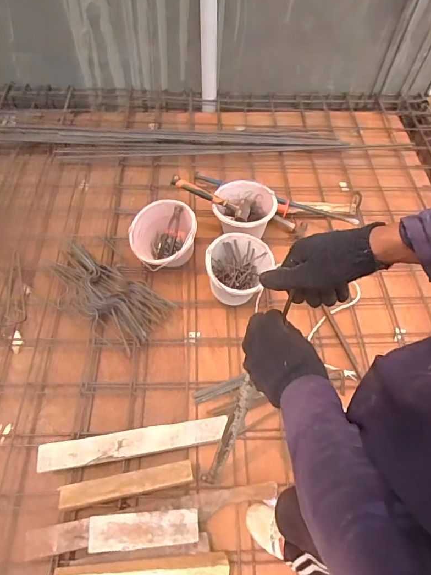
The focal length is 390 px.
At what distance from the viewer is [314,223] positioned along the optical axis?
1708 mm

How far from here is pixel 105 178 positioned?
1.843 meters

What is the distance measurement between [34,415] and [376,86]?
2431mm

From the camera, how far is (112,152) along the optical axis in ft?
6.292

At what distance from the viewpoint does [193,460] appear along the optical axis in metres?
1.158

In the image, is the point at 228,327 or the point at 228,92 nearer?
the point at 228,327

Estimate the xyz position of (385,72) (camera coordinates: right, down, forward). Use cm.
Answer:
(98.5, -124.6, 223.2)

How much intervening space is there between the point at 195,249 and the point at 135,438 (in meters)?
0.757

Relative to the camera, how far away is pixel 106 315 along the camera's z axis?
1412 millimetres

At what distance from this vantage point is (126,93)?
225.3 centimetres

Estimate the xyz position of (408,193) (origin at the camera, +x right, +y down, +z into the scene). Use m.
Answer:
(0.928, -0.450, 1.863)

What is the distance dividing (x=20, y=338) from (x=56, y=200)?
69.8cm

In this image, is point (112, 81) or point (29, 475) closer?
point (29, 475)

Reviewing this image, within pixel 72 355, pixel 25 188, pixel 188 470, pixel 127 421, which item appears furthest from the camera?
pixel 25 188

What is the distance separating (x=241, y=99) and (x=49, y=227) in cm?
131.5

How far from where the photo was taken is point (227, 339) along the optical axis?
4.498ft

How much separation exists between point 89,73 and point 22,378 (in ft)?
5.943

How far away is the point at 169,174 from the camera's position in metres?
1.886

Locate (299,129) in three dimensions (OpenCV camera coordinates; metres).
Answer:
(0.441, -0.834, 2.043)

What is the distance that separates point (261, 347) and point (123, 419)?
86.8 centimetres

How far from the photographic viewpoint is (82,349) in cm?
138.9

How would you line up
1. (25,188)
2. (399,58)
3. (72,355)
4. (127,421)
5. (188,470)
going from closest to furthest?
(188,470), (127,421), (72,355), (25,188), (399,58)

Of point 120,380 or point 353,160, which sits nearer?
point 120,380
